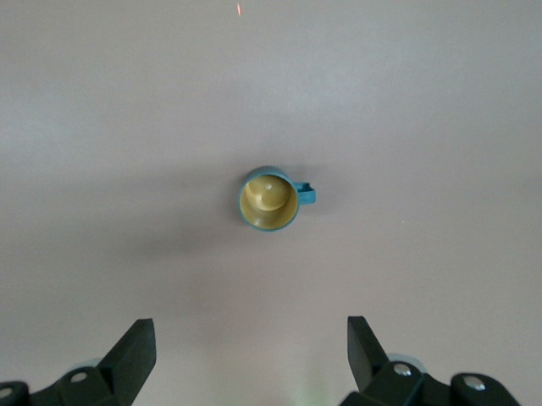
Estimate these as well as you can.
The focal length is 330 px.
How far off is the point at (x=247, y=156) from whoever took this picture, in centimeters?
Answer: 51.0 cm
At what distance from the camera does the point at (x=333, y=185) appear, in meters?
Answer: 0.524 m
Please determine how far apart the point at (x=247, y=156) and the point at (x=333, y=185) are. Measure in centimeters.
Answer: 14.3 cm
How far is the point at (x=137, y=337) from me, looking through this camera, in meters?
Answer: 0.131 m
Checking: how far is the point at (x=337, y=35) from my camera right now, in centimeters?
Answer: 46.8 cm
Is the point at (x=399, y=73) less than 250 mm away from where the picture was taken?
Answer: no
